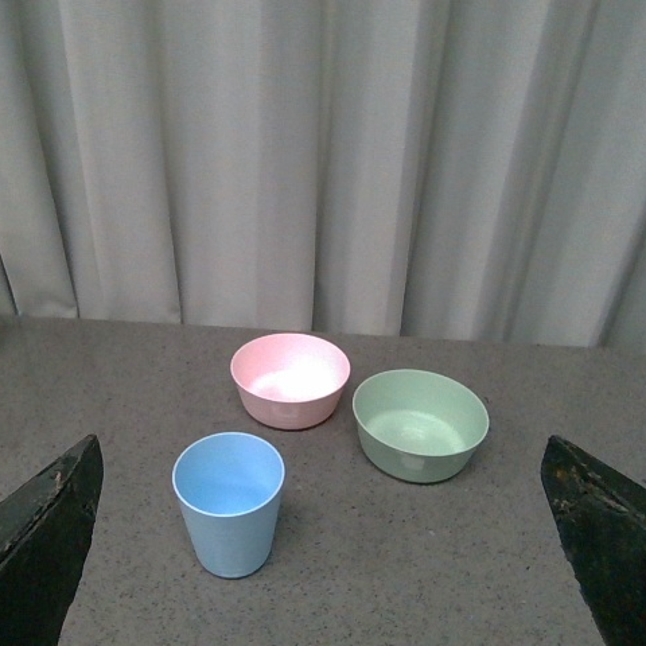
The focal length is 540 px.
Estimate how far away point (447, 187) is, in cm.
62.0
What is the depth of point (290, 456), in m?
0.497
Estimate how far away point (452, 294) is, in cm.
68.2
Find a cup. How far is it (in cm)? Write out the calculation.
Location: (229, 477)
Opposite edges: (212, 573), (235, 432)
Size in the image = √((235 − 212)² + (573 − 432)²) = 143 px
Physical size ≈ 10.1 cm
Depth = focal length × physical size ÷ size in the image = 540 × 10.1 ÷ 143 = 38.1 cm
